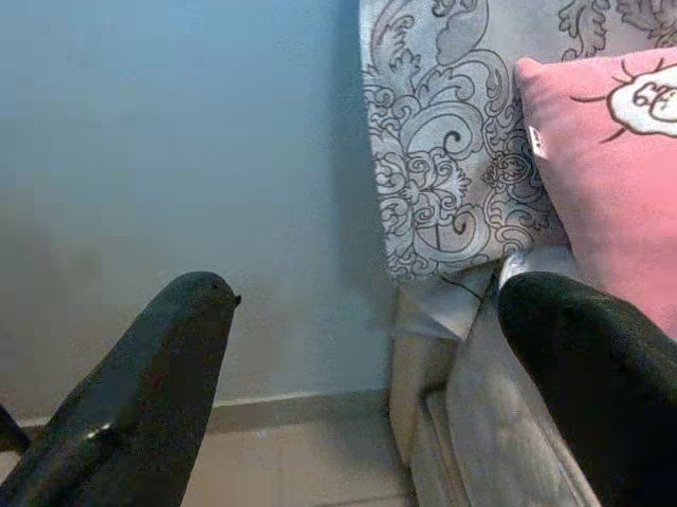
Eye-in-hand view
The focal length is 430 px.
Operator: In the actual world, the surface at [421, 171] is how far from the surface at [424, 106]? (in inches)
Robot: 2.5 inches
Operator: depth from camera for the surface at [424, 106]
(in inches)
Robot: 16.2 inches
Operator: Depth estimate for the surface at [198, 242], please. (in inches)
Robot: 25.8 inches
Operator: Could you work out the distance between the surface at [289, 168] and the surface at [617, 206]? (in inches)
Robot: 15.7 inches
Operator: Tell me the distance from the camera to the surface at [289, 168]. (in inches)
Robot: 23.7 inches
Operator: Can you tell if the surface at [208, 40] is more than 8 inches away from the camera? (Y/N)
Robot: Y
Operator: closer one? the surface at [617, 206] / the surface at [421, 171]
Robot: the surface at [617, 206]
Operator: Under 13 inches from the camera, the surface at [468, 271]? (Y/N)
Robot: N
